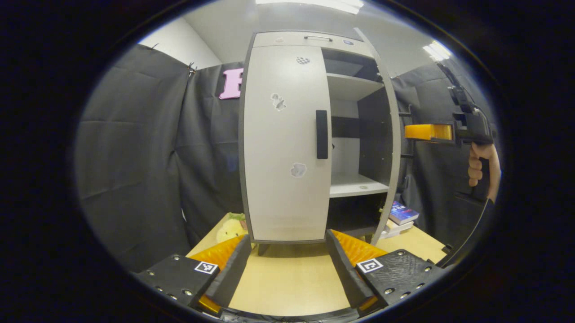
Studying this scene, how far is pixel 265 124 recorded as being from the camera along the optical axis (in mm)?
396

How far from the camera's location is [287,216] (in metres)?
0.440

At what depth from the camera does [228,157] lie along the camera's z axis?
0.894 metres

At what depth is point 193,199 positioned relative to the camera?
0.852 metres

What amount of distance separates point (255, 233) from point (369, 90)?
31.22 inches

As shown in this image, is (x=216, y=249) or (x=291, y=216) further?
(x=291, y=216)

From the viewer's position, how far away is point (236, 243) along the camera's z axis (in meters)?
0.119

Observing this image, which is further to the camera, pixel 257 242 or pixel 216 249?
pixel 257 242

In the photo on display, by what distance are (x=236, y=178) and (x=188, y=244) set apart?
2.348ft

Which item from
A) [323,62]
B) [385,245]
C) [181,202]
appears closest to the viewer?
[323,62]

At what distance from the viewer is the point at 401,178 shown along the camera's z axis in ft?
2.739

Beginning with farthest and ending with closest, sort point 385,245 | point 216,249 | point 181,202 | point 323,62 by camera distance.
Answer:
point 181,202
point 385,245
point 323,62
point 216,249

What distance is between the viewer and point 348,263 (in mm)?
75

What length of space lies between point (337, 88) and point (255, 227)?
26.99 inches

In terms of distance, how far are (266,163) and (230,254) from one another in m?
0.331

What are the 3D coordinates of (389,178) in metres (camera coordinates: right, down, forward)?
(0.400, 0.066, 0.456)

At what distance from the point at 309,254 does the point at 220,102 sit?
1.144 meters

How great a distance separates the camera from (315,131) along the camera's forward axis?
15.64 inches

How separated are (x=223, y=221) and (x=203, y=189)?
294mm

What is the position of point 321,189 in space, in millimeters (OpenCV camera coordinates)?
(107, 88, 423)

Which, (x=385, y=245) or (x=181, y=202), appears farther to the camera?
(x=181, y=202)

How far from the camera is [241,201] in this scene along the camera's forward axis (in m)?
0.953

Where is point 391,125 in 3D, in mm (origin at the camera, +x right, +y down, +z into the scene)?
(388, -162, 411)
